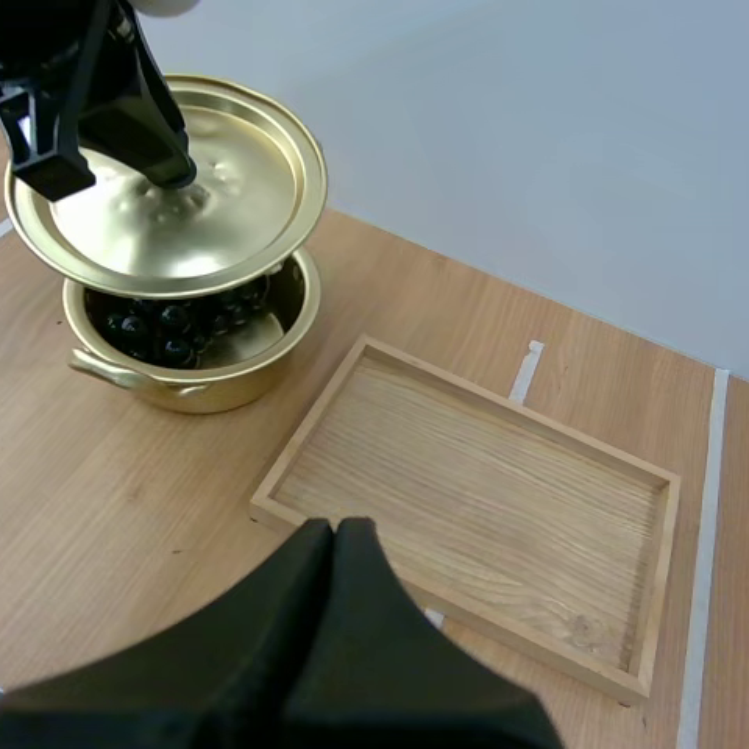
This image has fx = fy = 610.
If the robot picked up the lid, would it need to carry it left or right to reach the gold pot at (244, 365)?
Right.
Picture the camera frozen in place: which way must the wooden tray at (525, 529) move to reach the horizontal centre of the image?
Left.
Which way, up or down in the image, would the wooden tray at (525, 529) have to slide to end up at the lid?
Up.
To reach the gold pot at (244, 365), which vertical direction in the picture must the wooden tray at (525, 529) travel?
Up.
